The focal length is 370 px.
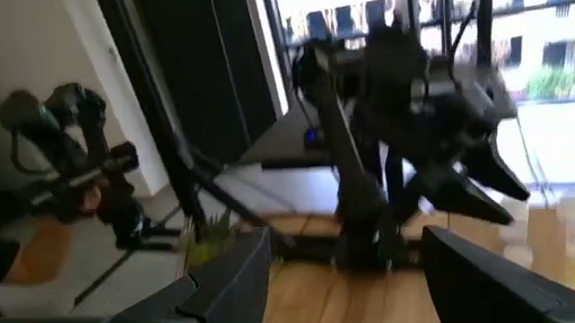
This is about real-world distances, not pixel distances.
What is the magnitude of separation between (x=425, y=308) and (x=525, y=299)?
58.1 centimetres

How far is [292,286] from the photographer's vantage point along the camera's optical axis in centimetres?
68.8

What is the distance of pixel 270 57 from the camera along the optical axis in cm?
354.0

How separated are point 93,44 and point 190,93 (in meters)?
0.795

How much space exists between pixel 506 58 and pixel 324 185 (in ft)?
9.861

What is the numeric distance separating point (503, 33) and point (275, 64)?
6.800 feet

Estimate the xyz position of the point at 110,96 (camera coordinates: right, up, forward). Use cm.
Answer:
(-133.1, 48.6, 288.4)

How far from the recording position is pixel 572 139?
2.539 m

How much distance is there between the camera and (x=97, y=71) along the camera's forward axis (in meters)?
2.799

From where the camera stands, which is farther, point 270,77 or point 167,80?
point 270,77

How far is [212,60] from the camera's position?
124.87 inches

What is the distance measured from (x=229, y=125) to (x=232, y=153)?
0.860 ft

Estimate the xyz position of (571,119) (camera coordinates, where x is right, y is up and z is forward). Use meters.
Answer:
(2.324, 0.350, 2.816)

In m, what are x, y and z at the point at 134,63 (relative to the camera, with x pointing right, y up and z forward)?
(-0.262, 0.168, 0.659)

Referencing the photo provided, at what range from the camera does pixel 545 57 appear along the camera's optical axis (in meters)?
3.024

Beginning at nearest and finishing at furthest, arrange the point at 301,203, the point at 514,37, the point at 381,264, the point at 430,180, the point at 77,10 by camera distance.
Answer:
the point at 430,180
the point at 381,264
the point at 301,203
the point at 77,10
the point at 514,37

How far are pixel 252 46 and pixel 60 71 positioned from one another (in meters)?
1.505

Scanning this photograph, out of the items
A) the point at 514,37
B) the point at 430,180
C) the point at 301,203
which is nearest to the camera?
the point at 430,180

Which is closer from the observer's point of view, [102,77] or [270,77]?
[102,77]

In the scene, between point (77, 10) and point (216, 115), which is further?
point (216, 115)

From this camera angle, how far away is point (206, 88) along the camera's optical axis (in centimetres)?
326.8

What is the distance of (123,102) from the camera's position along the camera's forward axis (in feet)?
9.808

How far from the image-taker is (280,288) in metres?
0.693
